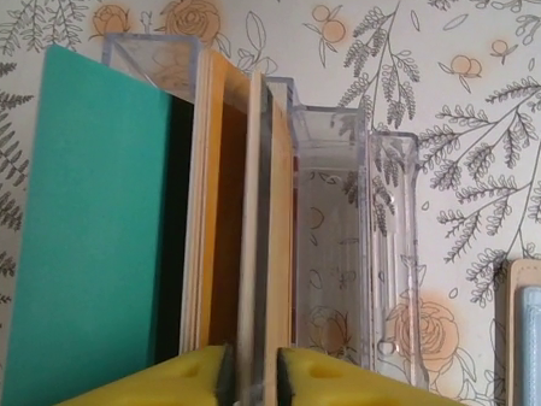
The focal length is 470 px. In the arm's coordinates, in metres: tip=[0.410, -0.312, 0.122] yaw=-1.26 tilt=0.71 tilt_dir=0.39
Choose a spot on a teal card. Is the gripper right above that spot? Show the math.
Teal card: at (88, 281)
Going straight down, the gripper lands at: (255, 368)
Offset right in the image ≈ -0.034 m
Offset up in the image ≈ 0.018 m
Image right, in the arm's axes = (cos(yaw), sin(yaw)) = (cos(-1.26), sin(-1.26)) = (0.306, -0.952)
Image up, in the arm's axes = (-sin(yaw), cos(yaw)) = (0.952, 0.306)
Move = offset right × image right + offset up × image up = -0.034 × (0.306, -0.952) + 0.018 × (0.952, 0.306) = (0.007, 0.038) m
Target = tip + move = (0.410, -0.312) + (0.007, 0.038) = (0.417, -0.274) m
Distance to move = √(0.007² + 0.038²) = 0.039 m
Lined up (within 0.02 m)? 0.039 ≥ 0.02, so no
